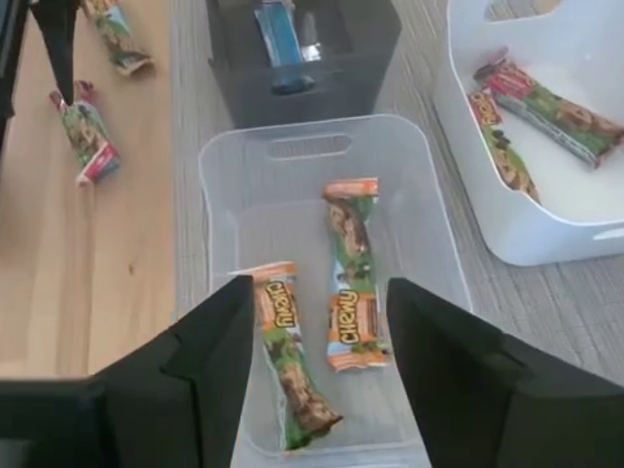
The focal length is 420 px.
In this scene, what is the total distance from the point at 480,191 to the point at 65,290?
308mm

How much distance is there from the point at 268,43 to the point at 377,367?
29.0 cm

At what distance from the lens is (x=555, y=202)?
324 millimetres

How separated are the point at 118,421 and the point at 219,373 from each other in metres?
0.034

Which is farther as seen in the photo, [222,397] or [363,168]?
[363,168]

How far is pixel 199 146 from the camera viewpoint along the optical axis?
0.356 meters

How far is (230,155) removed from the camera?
0.270 m

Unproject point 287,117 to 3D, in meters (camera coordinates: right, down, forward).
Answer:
(-0.020, -0.093, 0.335)

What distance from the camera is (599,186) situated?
1.077ft

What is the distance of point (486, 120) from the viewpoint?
32.6cm

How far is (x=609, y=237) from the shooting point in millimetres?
255

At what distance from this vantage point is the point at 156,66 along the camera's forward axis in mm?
402

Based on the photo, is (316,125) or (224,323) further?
(316,125)

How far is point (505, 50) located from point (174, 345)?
38.4 centimetres

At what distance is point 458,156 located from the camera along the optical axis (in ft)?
1.087

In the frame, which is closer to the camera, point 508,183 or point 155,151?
point 508,183

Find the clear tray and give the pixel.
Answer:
(237, 169)

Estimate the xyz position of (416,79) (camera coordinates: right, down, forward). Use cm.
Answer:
(9.3, -13.9, 38.5)
